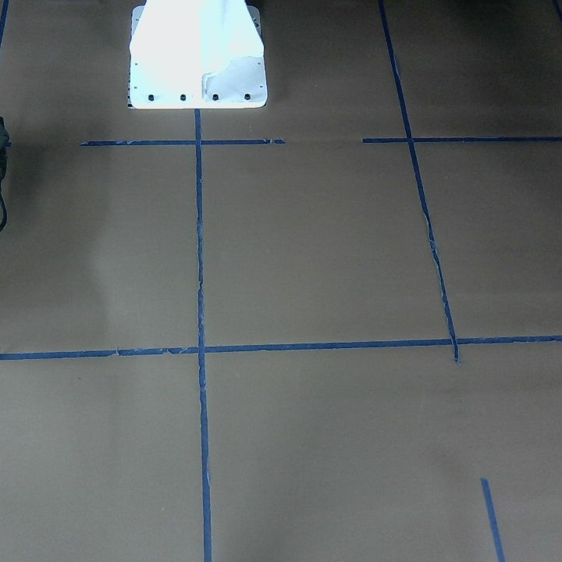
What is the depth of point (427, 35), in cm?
113.5
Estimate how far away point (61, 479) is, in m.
0.748
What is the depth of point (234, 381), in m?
0.814
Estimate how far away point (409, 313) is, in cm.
87.6
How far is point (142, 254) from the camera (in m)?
0.894
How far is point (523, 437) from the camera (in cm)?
80.0
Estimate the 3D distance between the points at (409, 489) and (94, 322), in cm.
52.8
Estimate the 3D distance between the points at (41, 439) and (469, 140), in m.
0.910
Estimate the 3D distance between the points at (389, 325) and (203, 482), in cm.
37.6
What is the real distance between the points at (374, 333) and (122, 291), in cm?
40.8
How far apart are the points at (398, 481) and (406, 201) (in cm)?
47.7
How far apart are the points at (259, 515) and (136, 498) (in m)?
0.172
